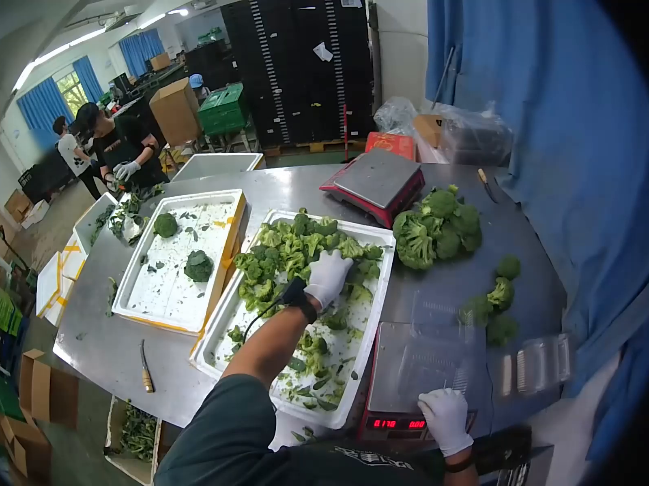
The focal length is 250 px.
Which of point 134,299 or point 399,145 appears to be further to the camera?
point 399,145

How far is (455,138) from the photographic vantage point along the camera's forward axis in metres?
1.005

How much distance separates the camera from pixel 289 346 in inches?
17.07

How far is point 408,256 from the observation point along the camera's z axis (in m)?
0.731

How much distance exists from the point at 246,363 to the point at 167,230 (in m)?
0.776

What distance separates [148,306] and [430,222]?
3.300 ft

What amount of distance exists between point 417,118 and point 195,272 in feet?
5.304

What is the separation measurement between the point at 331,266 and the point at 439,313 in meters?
0.352

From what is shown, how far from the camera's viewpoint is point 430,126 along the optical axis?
1.296m

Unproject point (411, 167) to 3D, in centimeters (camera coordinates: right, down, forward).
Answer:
(35.6, -29.6, 92.5)

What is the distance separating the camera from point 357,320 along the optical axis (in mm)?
663

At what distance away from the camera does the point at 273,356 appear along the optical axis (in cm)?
38.5

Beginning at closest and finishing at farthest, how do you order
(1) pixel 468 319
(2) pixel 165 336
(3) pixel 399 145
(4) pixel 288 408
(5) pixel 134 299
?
1. (4) pixel 288 408
2. (1) pixel 468 319
3. (2) pixel 165 336
4. (5) pixel 134 299
5. (3) pixel 399 145

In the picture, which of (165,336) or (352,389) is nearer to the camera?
(352,389)

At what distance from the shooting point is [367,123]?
7.425 feet

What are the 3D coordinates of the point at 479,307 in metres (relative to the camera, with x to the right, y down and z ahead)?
(0.434, 0.178, 0.578)

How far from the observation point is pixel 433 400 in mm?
390

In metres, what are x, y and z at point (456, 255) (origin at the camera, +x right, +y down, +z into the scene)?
(0.470, 0.049, 0.798)

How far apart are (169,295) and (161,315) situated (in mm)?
83

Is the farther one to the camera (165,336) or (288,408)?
(165,336)

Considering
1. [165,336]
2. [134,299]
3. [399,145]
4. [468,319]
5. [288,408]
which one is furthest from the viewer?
[399,145]

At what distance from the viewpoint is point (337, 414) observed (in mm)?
485

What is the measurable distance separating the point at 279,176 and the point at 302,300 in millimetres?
752
